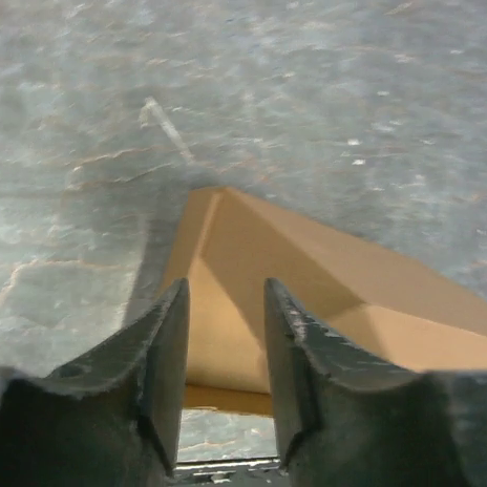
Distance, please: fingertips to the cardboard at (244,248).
13.5 centimeters
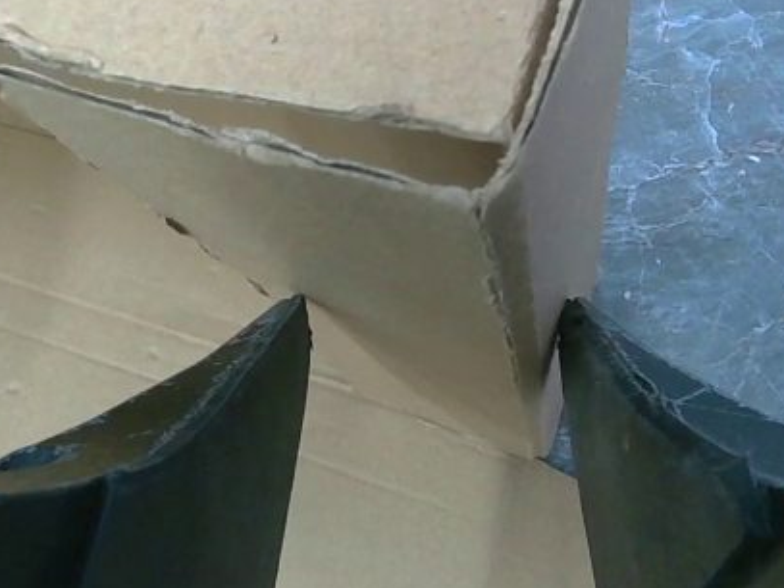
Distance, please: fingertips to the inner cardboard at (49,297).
19.2 centimeters
